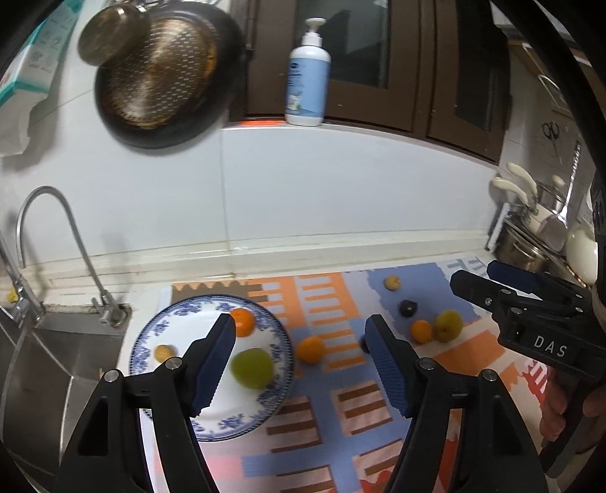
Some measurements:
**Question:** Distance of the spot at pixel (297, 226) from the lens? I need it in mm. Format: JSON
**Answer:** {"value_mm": 396}

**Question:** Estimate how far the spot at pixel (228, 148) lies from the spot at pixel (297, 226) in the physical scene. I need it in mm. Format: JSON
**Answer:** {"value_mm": 173}

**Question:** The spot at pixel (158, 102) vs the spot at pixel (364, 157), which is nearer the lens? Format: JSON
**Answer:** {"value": "spot at pixel (158, 102)"}

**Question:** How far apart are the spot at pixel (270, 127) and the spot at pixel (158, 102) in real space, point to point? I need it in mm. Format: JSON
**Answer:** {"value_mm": 159}

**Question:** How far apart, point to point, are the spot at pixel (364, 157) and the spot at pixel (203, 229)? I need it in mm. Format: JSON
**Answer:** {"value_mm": 289}

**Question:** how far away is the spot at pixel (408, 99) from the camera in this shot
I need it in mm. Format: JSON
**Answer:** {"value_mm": 353}

